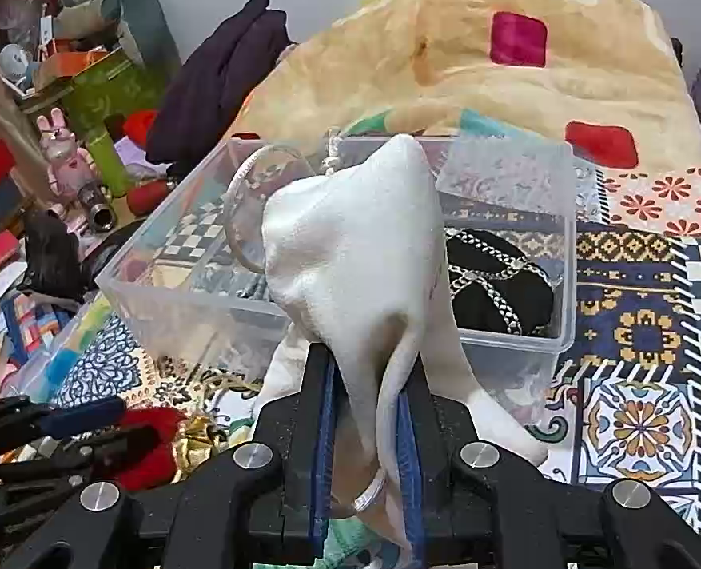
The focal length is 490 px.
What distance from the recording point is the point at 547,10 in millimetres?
615

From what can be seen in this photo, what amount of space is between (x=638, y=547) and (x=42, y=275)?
87.5cm

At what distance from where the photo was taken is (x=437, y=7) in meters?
0.67

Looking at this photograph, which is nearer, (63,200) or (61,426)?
(61,426)

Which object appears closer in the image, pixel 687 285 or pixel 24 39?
pixel 687 285

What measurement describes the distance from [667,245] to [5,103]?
205.6cm

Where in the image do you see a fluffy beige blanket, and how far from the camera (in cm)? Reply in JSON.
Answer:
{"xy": [531, 64], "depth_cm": 61.8}

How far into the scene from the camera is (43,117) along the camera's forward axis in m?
1.04

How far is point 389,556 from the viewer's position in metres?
0.20

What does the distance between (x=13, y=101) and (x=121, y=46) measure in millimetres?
505

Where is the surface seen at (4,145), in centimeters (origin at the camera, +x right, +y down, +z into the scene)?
(-92.0, -34.7, 103.5)

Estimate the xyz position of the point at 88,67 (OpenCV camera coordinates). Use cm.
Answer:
(-90.0, -71.9, 139.3)

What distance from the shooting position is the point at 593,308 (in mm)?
271

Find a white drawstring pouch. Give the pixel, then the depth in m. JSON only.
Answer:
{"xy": [363, 256], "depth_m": 0.103}

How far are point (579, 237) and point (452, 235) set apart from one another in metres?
0.10

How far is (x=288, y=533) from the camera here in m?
0.07

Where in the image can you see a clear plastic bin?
(179, 304)

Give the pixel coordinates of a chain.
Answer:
(507,315)

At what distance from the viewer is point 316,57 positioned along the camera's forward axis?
77.9 cm

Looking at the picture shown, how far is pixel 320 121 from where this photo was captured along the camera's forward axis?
70.8 centimetres
